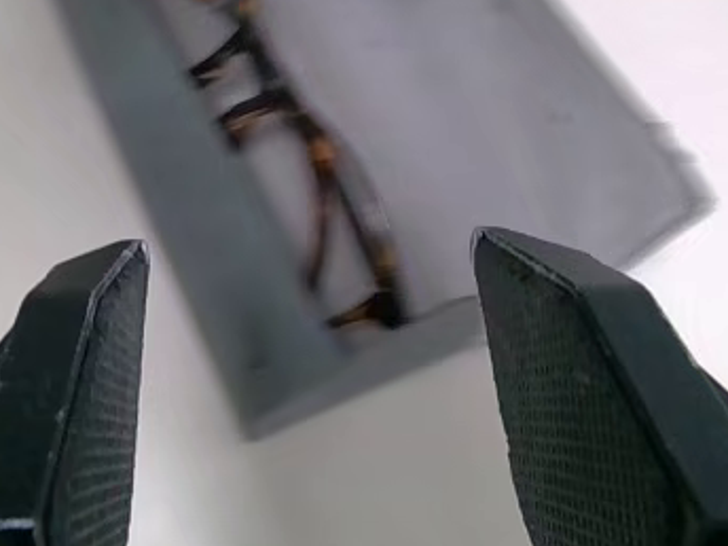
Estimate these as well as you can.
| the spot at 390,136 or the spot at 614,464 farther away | the spot at 390,136 |
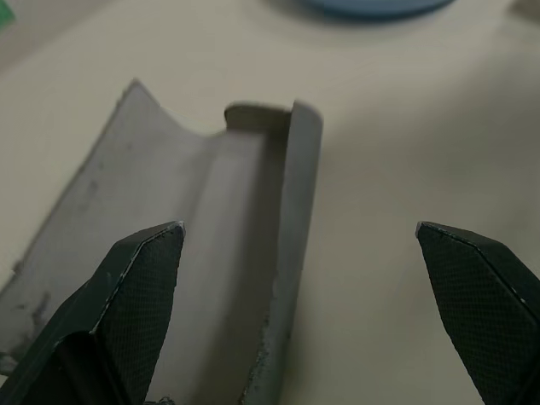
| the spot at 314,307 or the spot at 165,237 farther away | the spot at 314,307 |
